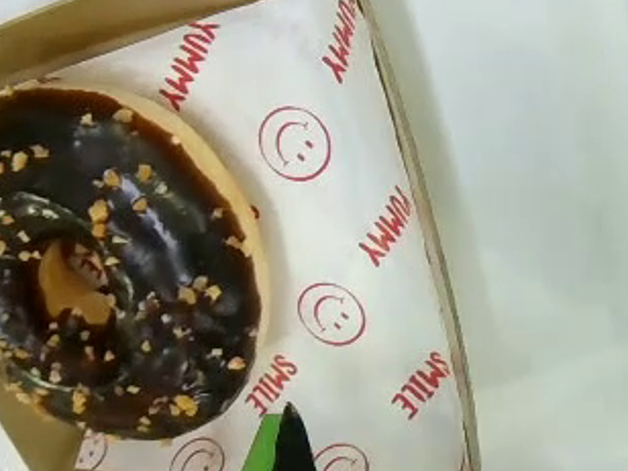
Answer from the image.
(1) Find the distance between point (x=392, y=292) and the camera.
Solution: 17.4 cm
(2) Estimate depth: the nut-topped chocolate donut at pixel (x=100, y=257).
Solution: 16.0 cm
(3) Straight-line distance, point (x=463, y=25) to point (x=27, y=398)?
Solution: 14.1 cm
